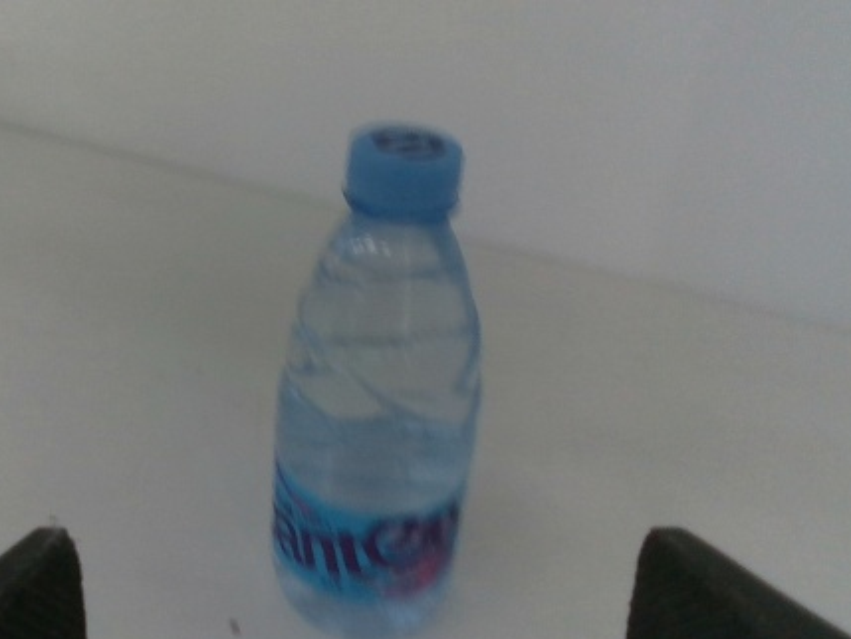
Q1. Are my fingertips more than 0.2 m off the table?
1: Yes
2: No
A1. 2

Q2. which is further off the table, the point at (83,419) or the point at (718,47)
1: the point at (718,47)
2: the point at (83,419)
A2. 1

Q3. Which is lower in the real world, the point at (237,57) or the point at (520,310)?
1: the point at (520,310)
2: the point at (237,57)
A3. 1

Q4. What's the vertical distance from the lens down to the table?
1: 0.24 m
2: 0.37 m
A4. 1

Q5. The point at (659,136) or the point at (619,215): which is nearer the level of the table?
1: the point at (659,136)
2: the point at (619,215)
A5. 2

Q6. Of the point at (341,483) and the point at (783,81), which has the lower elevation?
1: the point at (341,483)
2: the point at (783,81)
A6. 1

